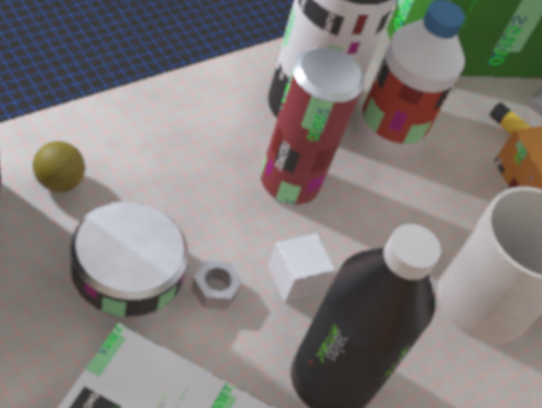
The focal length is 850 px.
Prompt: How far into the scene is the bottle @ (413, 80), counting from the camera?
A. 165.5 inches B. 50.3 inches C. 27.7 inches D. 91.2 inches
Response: C

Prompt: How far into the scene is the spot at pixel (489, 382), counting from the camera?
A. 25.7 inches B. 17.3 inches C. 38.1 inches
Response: A

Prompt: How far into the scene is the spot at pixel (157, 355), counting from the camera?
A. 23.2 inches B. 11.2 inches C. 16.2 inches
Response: A

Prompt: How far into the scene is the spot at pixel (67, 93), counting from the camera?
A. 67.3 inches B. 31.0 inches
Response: A

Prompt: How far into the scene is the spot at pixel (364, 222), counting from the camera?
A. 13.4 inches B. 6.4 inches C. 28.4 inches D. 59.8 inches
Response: C

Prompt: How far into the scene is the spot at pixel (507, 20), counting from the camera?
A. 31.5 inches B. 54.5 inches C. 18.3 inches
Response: A

